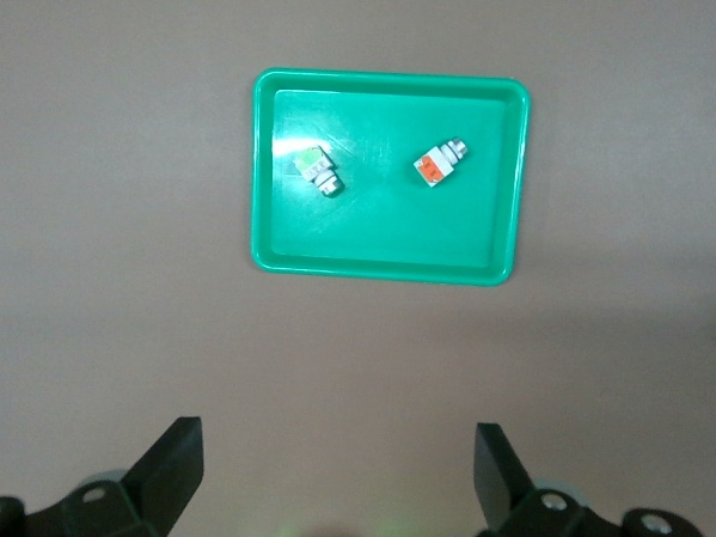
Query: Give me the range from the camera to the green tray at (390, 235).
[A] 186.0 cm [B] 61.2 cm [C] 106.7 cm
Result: [B] 61.2 cm
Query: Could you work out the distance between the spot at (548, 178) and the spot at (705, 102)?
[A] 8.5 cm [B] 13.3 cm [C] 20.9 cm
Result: [C] 20.9 cm
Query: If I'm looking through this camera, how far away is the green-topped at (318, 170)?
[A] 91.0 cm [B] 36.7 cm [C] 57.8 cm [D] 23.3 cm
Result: [C] 57.8 cm
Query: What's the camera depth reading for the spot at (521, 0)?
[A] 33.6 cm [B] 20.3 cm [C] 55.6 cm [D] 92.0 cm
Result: [C] 55.6 cm
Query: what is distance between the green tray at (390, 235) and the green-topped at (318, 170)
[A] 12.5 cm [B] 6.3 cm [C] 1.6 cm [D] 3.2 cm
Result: [A] 12.5 cm
